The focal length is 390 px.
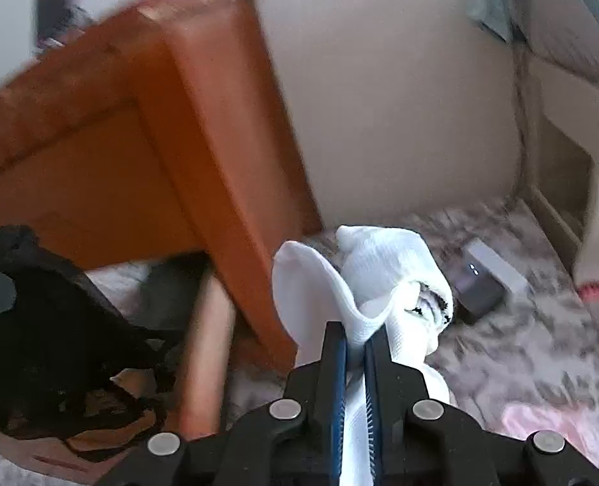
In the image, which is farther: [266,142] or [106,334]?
[266,142]

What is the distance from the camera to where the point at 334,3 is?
0.53m

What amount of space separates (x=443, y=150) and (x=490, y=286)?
28.5cm

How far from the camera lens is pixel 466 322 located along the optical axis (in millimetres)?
504

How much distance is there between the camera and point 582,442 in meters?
0.30

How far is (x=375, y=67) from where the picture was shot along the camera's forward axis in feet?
1.93

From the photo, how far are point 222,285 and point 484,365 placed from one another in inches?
13.32

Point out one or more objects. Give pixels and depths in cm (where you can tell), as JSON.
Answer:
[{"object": "charger block", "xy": [483, 281], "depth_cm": 50.7}, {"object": "pink garment", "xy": [554, 424]}, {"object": "black underwear", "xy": [37, 341], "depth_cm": 14.3}, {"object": "brown nightstand", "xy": [139, 137], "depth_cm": 29.0}]

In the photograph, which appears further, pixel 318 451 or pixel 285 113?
pixel 285 113

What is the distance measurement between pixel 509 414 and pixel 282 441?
342mm

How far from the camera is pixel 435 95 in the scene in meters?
0.60

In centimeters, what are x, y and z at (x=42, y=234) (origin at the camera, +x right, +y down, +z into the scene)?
(-28.3, -0.6, 36.5)

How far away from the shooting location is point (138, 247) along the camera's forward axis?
364 mm

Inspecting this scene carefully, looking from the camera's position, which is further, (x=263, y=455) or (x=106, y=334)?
(x=106, y=334)

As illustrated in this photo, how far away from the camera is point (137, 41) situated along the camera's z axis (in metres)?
0.24

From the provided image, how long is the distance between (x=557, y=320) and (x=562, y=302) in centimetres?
3.4

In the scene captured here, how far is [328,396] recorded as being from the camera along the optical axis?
8.9 centimetres

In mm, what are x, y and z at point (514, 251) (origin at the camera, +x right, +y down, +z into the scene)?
(347, 17, 574)
